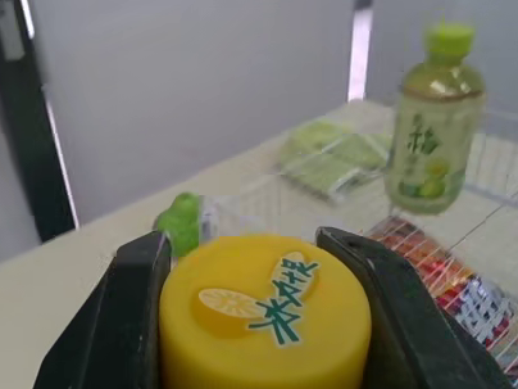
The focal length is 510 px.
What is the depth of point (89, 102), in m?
0.82
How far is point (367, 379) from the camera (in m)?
0.07
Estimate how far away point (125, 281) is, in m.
0.08
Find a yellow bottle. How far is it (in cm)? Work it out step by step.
Location: (442, 91)
Edge pixels: (422, 212), (455, 24)
Apparent size = sqrt((455 - 422)^2 + (212 - 24)^2) = 191 px
Real size ≈ 15.4 cm
Distance from the camera = focal length * real size / apparent size = 510 * 15.4 / 191 = 41.1 cm
